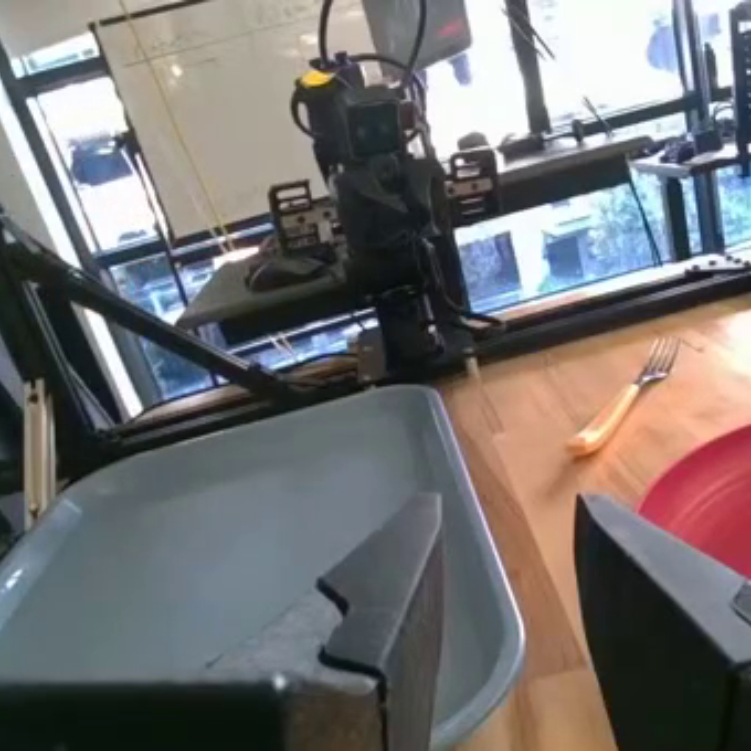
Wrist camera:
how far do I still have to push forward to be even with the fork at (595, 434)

0.390 m in the pointing direction.

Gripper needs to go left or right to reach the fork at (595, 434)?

Right, no doubt.

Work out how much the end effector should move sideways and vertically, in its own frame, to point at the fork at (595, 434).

Go 0.097 m right and 0.154 m down.

